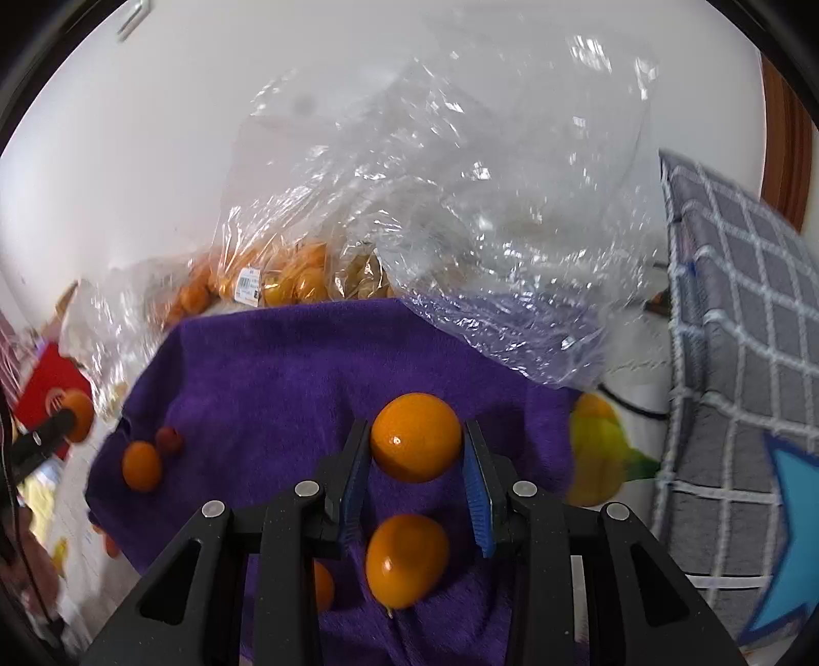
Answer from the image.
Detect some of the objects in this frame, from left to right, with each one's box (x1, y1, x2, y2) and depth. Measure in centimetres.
1. purple cloth: [86, 300, 577, 666], 20.9 cm
2. clear plastic bag: [214, 7, 657, 387], 17.1 cm

